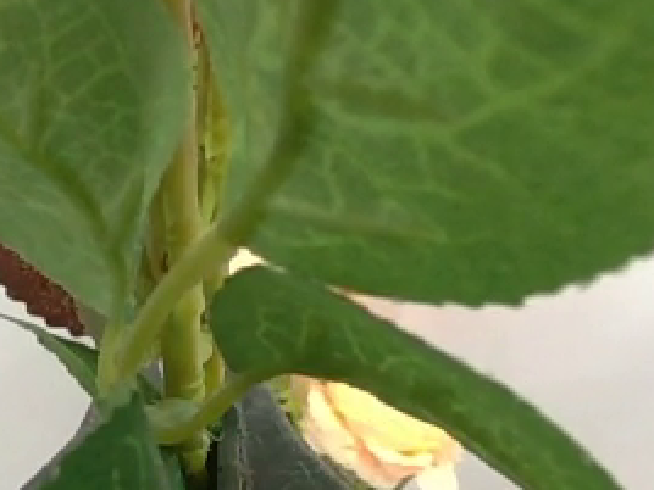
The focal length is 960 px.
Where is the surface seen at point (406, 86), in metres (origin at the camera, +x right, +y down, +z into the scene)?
(0.005, -0.011, 0.068)

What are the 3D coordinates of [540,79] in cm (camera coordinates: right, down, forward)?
(1.3, -1.1, 6.3)

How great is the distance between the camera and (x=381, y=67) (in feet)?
0.222

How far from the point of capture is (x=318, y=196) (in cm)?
8.1

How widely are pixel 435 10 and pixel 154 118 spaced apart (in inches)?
1.53

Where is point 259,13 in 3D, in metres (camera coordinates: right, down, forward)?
(-0.005, -0.017, 0.073)

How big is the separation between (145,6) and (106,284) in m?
0.031

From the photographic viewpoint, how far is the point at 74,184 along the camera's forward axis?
94 mm

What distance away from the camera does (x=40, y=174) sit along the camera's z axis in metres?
0.093

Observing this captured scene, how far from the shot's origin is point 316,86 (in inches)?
2.82

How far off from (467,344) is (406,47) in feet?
1.265

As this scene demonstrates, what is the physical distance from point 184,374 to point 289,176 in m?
0.045

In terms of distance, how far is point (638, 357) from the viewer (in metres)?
0.462

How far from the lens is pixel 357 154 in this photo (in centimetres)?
7.5

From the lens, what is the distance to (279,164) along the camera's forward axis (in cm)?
8.1

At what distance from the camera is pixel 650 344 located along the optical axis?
461 millimetres
